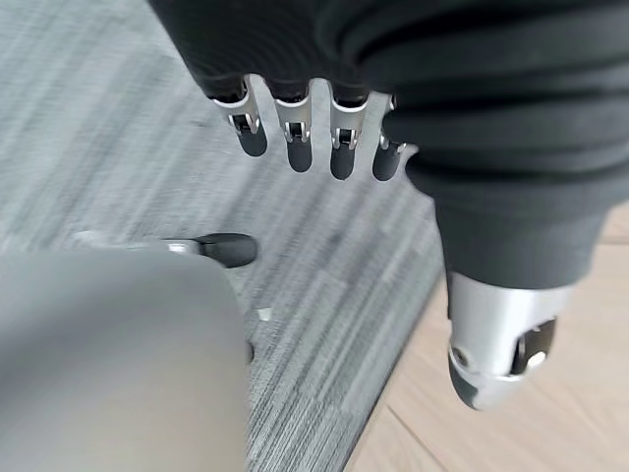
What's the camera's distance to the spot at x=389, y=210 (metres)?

0.694

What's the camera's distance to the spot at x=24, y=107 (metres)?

0.510

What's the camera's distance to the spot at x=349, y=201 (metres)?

0.667

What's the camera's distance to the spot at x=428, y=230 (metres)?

0.722

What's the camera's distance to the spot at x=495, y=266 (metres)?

0.059

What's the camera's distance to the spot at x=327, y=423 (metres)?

0.681

